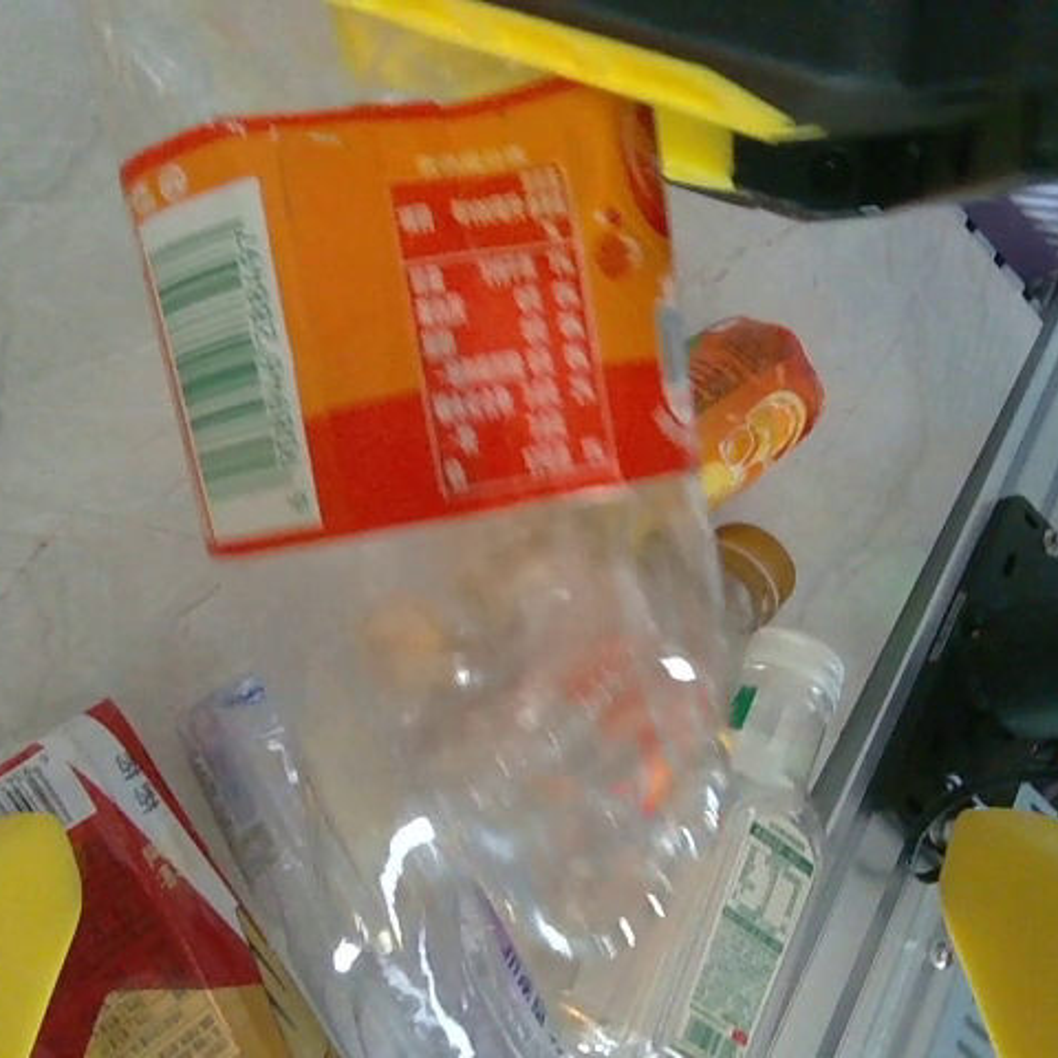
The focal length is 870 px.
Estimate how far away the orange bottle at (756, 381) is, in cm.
34.2
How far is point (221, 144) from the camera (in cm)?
7.9
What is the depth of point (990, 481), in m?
0.47
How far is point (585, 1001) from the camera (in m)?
0.28
